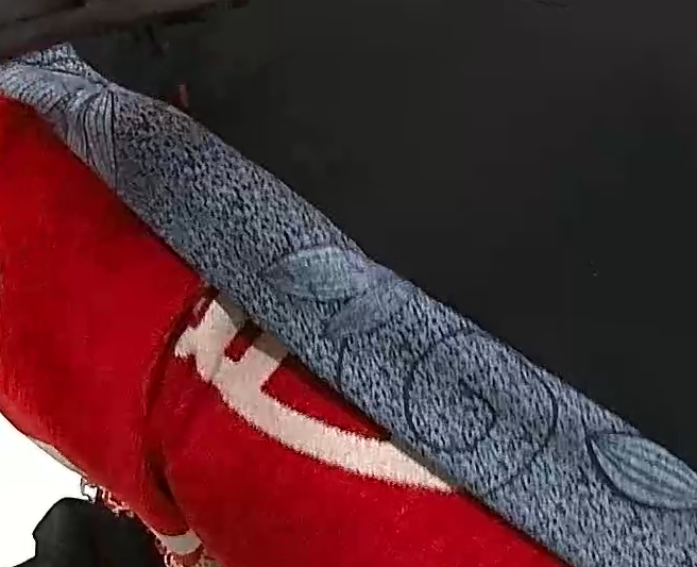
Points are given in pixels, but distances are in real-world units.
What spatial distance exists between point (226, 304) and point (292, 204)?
0.054m

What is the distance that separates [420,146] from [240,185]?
0.208 ft

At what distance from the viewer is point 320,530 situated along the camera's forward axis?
0.760 feet

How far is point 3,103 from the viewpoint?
10.31 inches

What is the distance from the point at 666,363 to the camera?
19.9 centimetres

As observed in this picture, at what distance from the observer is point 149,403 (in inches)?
9.72

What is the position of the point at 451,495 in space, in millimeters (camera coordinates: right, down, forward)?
(35, 72, 213)

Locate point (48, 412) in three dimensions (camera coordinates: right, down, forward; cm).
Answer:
(-13.9, 5.4, 27.5)

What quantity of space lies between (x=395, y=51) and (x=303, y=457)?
0.517ft

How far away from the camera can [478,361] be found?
0.659ft

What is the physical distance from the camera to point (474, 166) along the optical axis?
8.81 inches

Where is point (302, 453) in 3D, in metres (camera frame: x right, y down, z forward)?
(-0.018, 0.062, 0.234)

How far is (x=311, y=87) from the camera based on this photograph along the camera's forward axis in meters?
0.236

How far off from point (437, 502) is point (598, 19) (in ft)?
0.725

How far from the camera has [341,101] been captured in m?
0.234

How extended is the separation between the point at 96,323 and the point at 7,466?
1.891 ft

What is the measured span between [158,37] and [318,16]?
6.4cm

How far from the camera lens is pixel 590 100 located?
23.9 cm
